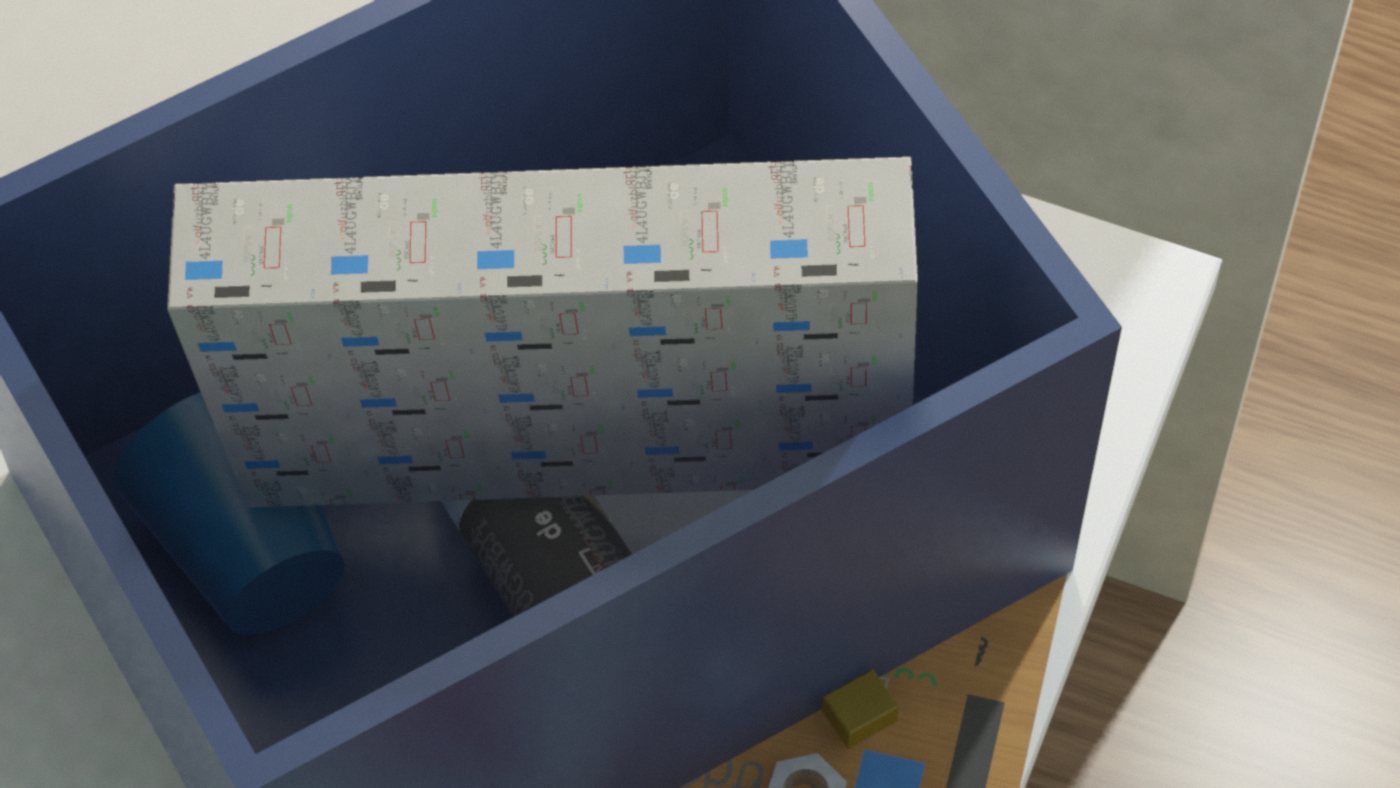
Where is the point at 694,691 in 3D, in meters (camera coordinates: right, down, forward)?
(-0.002, 0.126, 1.431)

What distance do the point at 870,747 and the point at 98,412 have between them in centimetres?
38.9

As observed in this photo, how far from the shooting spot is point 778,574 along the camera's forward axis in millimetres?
1382

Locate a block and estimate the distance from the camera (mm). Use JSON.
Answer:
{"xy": [860, 709], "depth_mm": 1510}

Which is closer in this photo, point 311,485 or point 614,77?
point 311,485

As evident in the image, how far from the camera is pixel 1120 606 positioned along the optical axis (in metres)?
2.445

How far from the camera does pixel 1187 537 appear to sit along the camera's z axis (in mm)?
2365

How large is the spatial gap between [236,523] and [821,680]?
267 millimetres

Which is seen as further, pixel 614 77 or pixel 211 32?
pixel 211 32

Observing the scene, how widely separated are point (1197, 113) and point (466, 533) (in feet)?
2.012

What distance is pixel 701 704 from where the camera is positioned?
144.7 centimetres

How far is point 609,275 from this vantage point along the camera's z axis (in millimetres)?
1316

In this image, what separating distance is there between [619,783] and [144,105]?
457mm

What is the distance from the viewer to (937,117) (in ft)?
4.669

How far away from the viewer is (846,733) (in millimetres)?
1507

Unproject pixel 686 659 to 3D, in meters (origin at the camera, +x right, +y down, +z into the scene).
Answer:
(-0.006, 0.110, 1.400)

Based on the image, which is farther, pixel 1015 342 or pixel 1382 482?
pixel 1382 482

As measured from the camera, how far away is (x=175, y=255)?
1.327 meters
